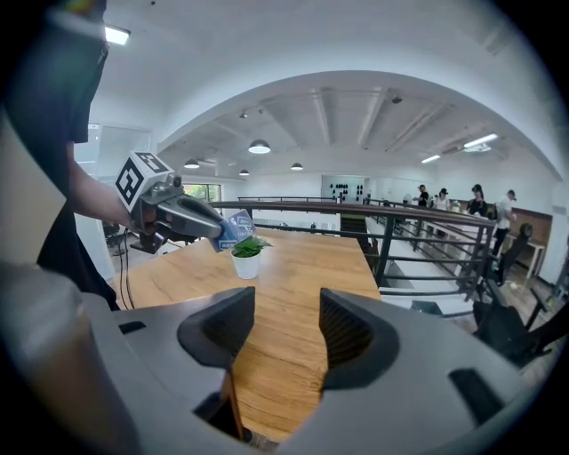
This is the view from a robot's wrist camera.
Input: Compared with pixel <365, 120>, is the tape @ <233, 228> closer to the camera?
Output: yep
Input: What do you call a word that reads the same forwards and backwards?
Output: It's called a palindrome, like "level".
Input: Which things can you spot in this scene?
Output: Wooden table, potted plant, handheld gripper, black-and-white marker, railing, ceiling lamps, chairs, people
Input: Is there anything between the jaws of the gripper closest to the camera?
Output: No, they're open and empty
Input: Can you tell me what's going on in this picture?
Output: A wide-angle gripper camera looks across a wooden table in a bright indoor space, where a person's arm and a second handheld device are next to a small potted plant, with people in the background beyond a railing.
